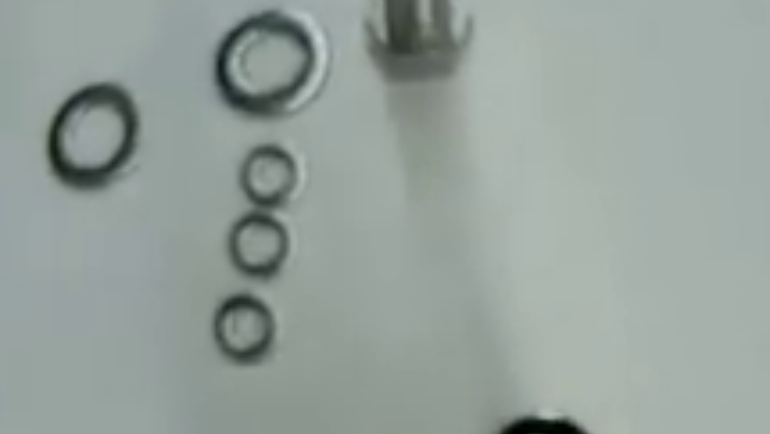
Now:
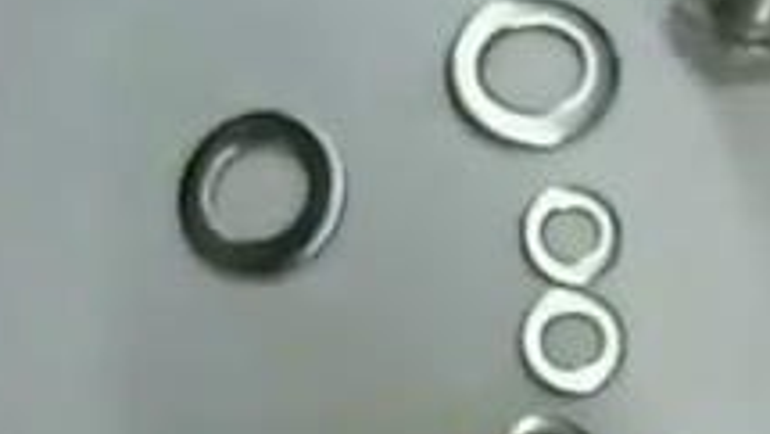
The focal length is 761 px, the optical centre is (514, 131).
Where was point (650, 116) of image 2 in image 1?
[356, 97]
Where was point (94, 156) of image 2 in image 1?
[13, 108]
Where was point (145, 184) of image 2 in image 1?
[42, 128]
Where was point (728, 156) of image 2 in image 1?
[405, 127]
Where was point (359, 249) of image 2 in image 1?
[163, 175]
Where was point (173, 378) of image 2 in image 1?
[49, 252]
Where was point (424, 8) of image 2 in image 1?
[225, 15]
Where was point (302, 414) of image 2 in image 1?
[119, 276]
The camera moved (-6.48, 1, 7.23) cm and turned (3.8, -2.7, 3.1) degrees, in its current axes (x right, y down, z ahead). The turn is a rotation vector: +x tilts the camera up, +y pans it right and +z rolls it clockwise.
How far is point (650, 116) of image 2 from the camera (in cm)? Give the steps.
Same point in image 1: (356, 97)
Lens distortion: small
Corrected for the turn = (356, 97) rotated by (-3.8, 2.7, -3.1) degrees = (393, 155)
Parallax in x = 393 - 650 = -257 px
Pixels from centre = 393 - 514 = -121 px
Depth = (focal length × move right - pixels from centre × move ahead) / parallax = (761 × (-6.48) - (-121) × 7.23) / (-257) = (-4931.28 - (-874.83)) / (-257) = -4056.45 / (-257) = 15.8 cm
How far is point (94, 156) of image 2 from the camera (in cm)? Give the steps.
Same point in image 1: (13, 108)
Lens distortion: too large to triangulate
Depth ≈ 15.3 cm
